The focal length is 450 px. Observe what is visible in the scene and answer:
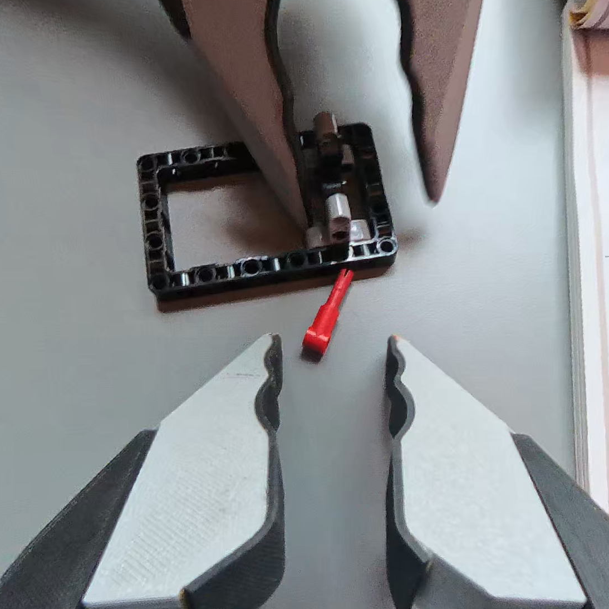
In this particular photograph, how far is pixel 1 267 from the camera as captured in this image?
177 millimetres

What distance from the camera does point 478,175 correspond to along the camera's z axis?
7.08 inches

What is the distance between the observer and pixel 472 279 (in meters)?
0.16

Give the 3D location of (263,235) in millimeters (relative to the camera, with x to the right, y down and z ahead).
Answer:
(-15, -24, 176)

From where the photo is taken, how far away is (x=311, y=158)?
17.8 centimetres

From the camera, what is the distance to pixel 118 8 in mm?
223

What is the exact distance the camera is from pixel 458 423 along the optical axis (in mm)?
92

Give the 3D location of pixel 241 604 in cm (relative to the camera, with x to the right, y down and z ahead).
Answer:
(-1.0, 4.7, 6.4)

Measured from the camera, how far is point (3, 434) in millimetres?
152

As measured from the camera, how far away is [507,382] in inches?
5.78

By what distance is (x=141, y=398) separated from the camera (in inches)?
6.06

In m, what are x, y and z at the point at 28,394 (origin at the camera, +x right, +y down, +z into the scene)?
(-0.094, 0.032, 0.157)

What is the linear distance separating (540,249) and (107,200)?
0.16 metres
